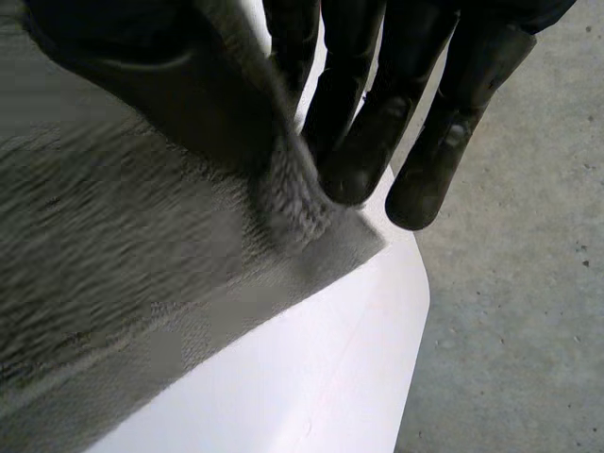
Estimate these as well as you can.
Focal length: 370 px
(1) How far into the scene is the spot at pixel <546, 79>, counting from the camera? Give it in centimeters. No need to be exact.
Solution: About 45 cm
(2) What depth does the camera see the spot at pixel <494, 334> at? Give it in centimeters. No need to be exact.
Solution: About 59 cm
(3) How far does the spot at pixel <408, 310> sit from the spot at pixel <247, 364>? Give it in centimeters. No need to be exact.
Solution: About 32 cm
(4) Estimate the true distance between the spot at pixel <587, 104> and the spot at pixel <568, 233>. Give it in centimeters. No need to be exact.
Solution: About 17 cm
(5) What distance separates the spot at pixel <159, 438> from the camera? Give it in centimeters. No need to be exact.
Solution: About 15 cm
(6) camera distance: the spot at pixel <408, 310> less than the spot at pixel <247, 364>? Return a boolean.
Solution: False
